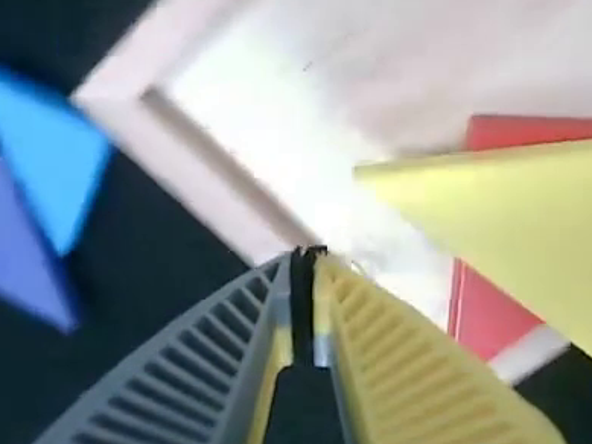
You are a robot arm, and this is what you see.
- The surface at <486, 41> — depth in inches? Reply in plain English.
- The depth of the surface at <486, 41> is 5.5 in.
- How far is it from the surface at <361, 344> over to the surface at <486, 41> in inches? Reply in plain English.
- The distance separating the surface at <361, 344> and the surface at <486, 41> is roughly 2.8 in.
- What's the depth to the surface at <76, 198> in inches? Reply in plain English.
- The distance between the lens and the surface at <76, 198> is 6.3 in.
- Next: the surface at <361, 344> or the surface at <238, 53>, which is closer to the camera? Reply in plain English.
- Measured from the camera, the closer of the surface at <361, 344> and the surface at <238, 53> is the surface at <361, 344>.
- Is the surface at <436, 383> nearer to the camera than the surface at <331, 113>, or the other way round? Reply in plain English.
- Of the surface at <331, 113> and the surface at <436, 383>, nearest the camera position is the surface at <436, 383>.
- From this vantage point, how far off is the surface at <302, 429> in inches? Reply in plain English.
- The surface at <302, 429> sits 7.5 in from the camera.
